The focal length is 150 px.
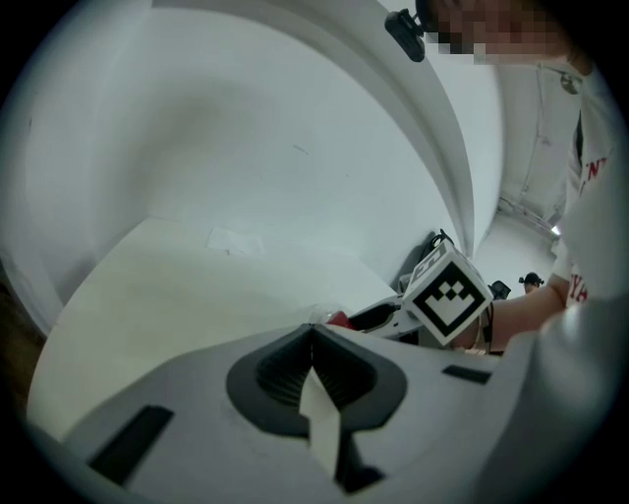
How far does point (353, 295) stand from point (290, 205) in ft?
1.013

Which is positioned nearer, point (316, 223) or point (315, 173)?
point (315, 173)

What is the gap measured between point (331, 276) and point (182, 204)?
17.40 inches

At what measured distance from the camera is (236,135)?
0.875 feet

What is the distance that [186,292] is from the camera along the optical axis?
0.561 feet

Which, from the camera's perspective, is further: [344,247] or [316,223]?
[344,247]

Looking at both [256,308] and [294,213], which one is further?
[294,213]

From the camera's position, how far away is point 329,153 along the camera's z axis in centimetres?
38.2

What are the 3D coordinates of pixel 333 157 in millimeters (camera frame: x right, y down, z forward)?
(57, -279, 392)

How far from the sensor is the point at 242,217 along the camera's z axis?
375mm

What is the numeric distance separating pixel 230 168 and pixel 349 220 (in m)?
0.419

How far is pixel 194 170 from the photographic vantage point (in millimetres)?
264

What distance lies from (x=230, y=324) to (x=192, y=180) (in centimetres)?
33.6

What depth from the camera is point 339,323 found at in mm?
221

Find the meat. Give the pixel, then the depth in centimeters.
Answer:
(339, 320), 22.4 centimeters

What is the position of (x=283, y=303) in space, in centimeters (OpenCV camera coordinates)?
(-5.4, 9.2, 25.0)

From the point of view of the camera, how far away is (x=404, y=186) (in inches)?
22.71

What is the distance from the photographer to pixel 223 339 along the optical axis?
0.149m
